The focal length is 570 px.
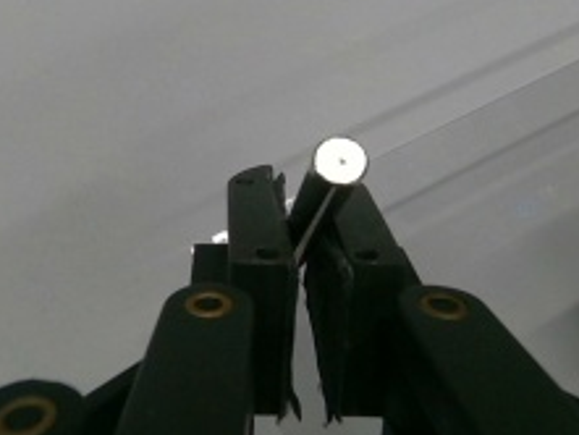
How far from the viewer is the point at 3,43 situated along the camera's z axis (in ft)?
0.586

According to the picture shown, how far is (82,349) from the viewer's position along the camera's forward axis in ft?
0.467

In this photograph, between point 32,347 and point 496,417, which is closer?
point 496,417

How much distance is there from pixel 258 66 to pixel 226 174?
41 mm

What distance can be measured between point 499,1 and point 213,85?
106 millimetres

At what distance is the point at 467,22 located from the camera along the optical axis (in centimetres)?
19.7

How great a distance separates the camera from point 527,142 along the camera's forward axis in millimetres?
179

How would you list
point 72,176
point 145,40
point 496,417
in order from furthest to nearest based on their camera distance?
point 145,40 → point 72,176 → point 496,417

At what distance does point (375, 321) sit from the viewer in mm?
82

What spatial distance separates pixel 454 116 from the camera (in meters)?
0.181

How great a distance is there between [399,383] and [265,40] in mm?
137

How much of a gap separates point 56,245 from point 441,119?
0.396 feet

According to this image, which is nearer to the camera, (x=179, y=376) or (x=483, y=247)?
(x=179, y=376)

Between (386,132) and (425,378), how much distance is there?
4.64 inches

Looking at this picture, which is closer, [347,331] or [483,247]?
[347,331]

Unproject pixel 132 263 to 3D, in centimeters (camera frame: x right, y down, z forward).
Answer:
(-4.3, 1.2, 15.3)

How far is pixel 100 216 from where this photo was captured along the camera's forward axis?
157 millimetres

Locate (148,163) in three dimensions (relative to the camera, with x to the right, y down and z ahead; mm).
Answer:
(-42, -16, 165)

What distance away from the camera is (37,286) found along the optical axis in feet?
0.485

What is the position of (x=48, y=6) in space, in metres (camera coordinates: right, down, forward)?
(-0.084, -0.073, 0.186)

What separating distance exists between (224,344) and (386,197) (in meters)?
0.110

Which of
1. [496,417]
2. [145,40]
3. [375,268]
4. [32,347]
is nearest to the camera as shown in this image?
[496,417]

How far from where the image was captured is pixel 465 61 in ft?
0.623
